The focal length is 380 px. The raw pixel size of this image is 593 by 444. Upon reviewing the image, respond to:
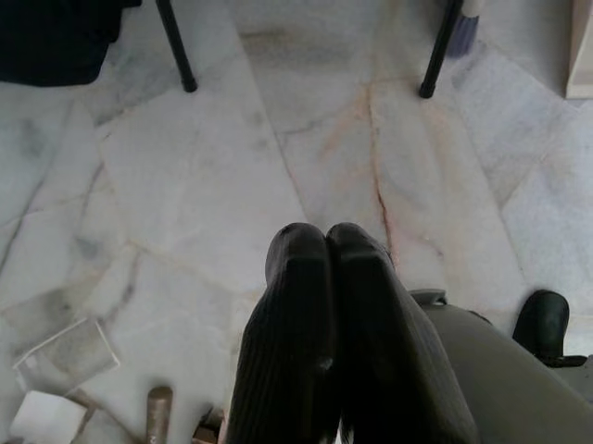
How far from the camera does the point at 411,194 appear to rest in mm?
658

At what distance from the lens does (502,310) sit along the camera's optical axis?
643 millimetres

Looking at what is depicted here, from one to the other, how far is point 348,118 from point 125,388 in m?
0.627

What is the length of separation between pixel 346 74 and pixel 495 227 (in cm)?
37.1

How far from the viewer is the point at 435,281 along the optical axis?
650 millimetres

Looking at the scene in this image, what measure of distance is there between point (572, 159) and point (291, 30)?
539 mm

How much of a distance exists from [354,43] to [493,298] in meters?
0.505

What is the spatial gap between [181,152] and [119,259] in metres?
0.225

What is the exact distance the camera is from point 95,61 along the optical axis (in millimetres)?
683

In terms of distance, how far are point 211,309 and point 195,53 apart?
18.30 inches

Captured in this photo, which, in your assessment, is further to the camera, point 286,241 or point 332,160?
point 332,160

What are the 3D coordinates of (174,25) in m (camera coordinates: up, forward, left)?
(0.303, 0.579, 0.197)

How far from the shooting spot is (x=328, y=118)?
26.37 inches

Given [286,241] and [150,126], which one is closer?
[286,241]

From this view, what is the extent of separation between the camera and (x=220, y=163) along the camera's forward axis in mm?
678

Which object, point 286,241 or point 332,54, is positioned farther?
point 332,54

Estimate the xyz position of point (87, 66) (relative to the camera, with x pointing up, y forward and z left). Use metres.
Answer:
(0.281, 0.675, 0.386)

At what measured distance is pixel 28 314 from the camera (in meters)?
0.692

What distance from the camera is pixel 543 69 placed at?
658mm

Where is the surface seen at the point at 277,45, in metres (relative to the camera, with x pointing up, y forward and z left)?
(0.318, 0.679, 0.045)

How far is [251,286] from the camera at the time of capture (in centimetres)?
66.8
